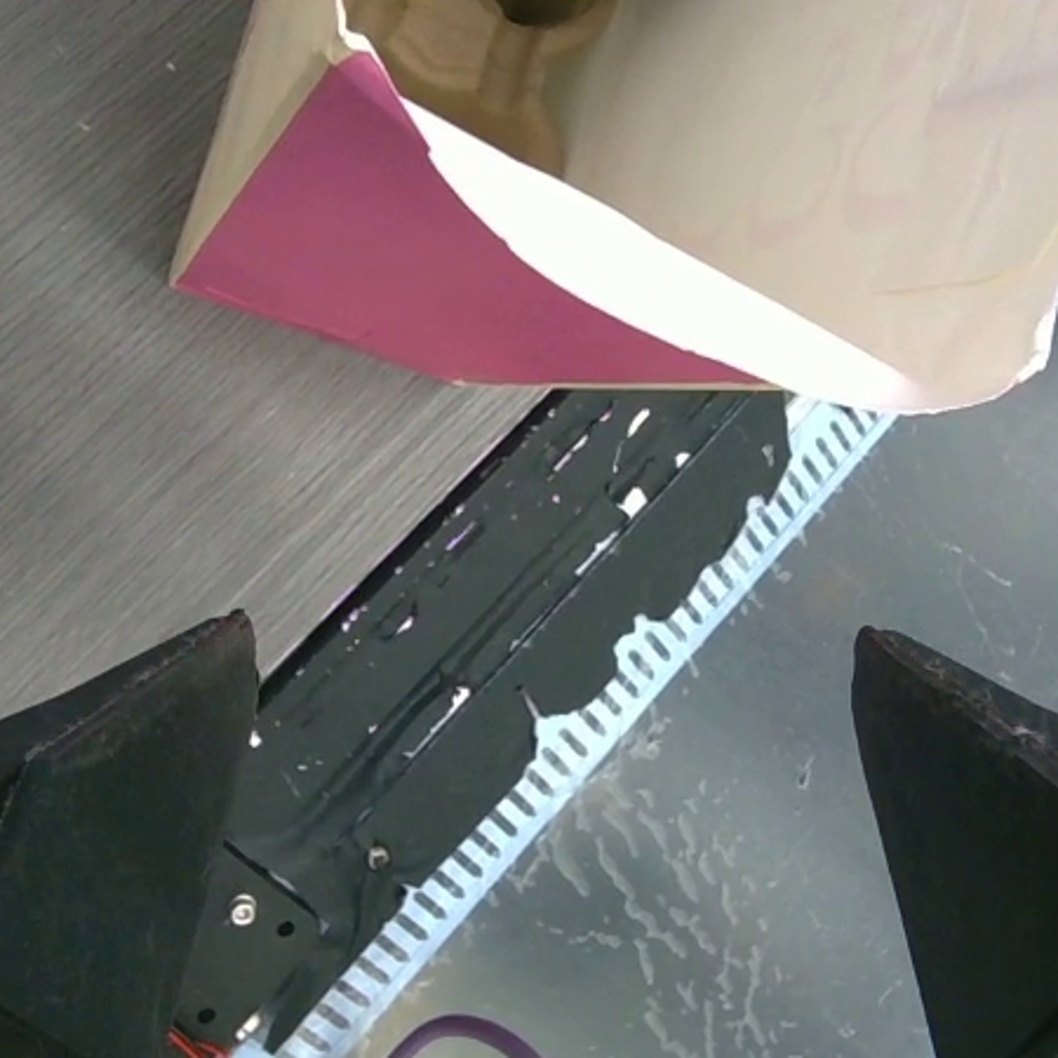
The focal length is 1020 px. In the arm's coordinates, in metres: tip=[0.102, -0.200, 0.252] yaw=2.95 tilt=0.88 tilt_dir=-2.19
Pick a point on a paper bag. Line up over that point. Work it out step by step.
Paper bag: pixel (849, 123)
Spot straight below the gripper: (258, 512)
Gap right in the image ~ 0.084 m
Gap up in the image ~ 0.093 m
Image right, in the arm's axes = (cos(yaw), sin(yaw)) = (cos(2.95), sin(2.95)) = (-0.982, 0.190)
Image up, in the arm's axes = (-sin(yaw), cos(yaw)) = (-0.190, -0.982)
Move = gap right * image right + gap up * image up = 0.084 * (-0.982, 0.190) + 0.093 * (-0.190, -0.982) = (-0.100, -0.075) m
Target = tip + move = (0.102, -0.200) + (-0.100, -0.075) = (0.002, -0.275) m
Distance to move = sqrt((-0.100)**2 + (-0.075)**2) = 0.125 m
Lined up before the move (within 0.02 m)? 0.125 >= 0.02, so no
